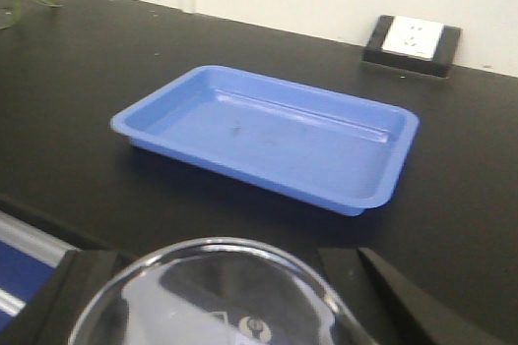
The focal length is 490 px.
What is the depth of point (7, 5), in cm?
109.4
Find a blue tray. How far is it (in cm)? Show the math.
Location: (323, 147)
Endpoints: (157, 90), (400, 170)
Size in pixels = sqrt((400 - 157)**2 + (170 - 90)**2) = 256 px
Actual size ~ 32.5 cm
Distance = focal length * actual size / size in pixels = 490 * 32.5 / 256 = 62.2 cm
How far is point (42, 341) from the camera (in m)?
0.09
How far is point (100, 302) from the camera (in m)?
0.10
